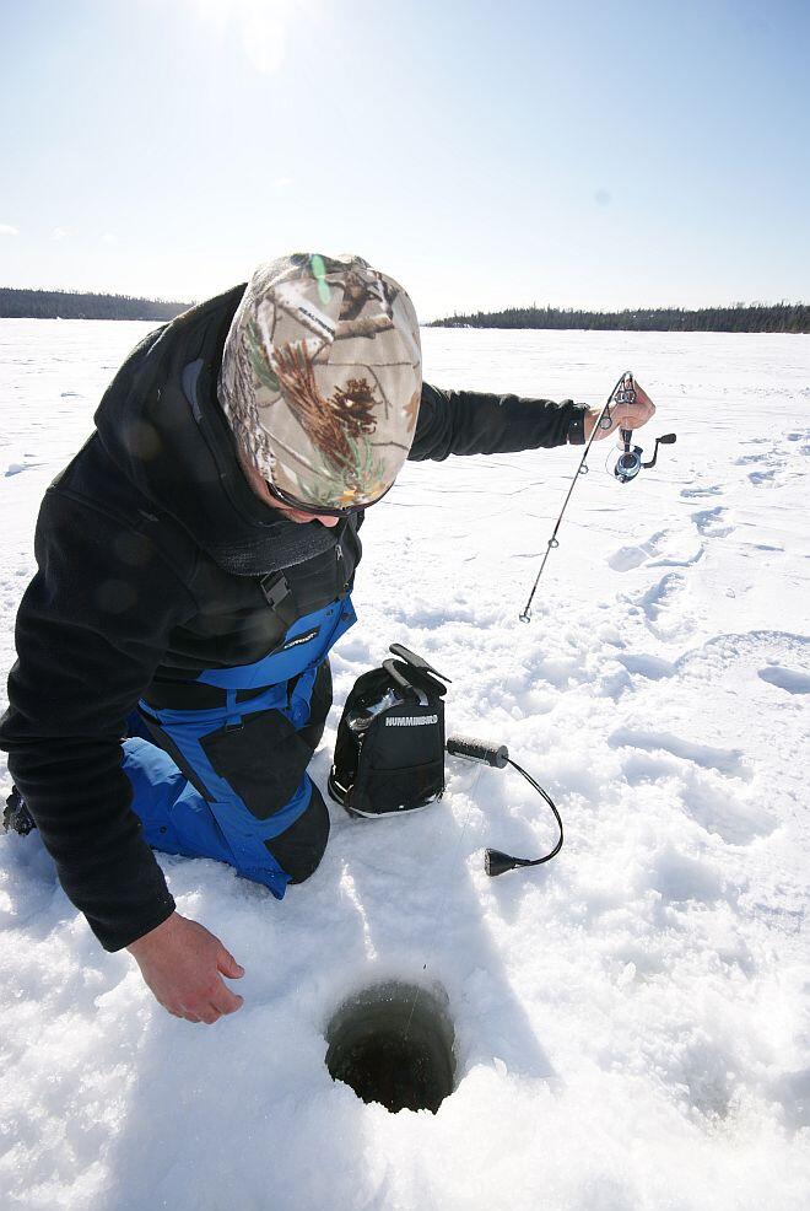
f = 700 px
Measured along its longest side, the black sonar case located at column 392, row 739 is about 26.6 cm.
The breadth of the blue bib overall located at column 242, row 762 is about 43.4 cm.
The distance from the camera to the black sonar case located at column 392, row 739 is 106.0 cm.
For the camouflage knit hat located at column 324, row 378, the width is 23.1 cm.
Measured from the camera, the farther of the blue bib overall located at column 242, row 762 and the camouflage knit hat located at column 324, row 378 is the blue bib overall.
